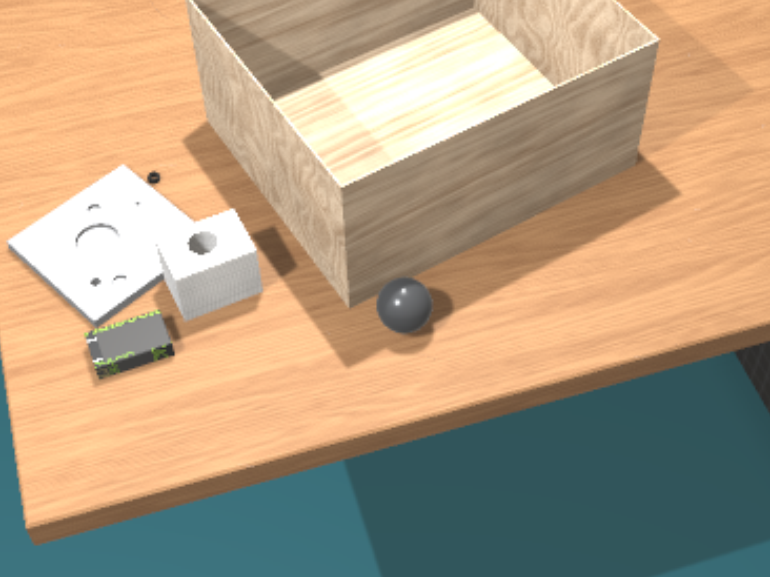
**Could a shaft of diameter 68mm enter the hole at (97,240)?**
nope

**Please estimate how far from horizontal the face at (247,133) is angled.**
90 degrees

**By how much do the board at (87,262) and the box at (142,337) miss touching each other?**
13mm

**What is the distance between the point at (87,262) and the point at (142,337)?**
96mm

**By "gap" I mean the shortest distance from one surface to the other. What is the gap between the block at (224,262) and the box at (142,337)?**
15mm

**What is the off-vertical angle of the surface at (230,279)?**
0 degrees

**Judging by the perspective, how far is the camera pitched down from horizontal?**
52 degrees

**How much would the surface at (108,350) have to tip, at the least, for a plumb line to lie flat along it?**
89 degrees

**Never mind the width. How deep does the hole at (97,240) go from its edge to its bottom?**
5mm

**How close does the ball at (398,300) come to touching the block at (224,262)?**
95mm

